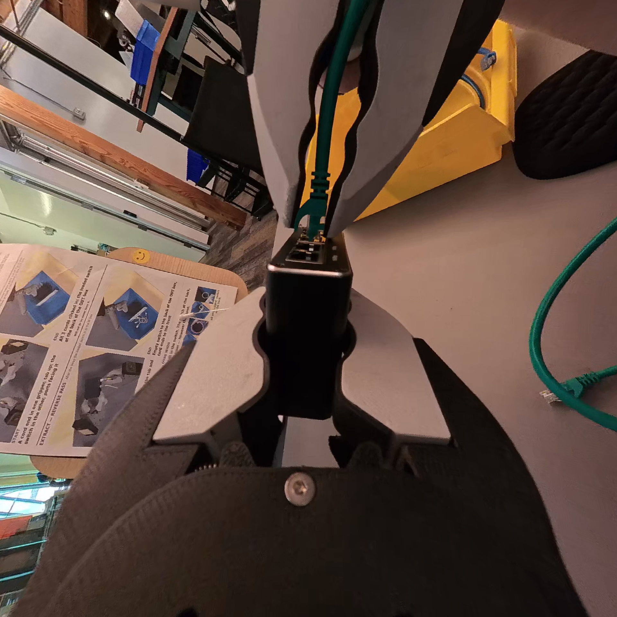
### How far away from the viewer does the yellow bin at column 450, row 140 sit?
11.4 in

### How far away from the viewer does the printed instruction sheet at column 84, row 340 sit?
14.9 in

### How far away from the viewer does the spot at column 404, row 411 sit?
2.7 in

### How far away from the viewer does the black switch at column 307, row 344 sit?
3.5 in

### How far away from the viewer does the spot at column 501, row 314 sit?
10.6 in

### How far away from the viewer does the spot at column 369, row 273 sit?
16.9 in

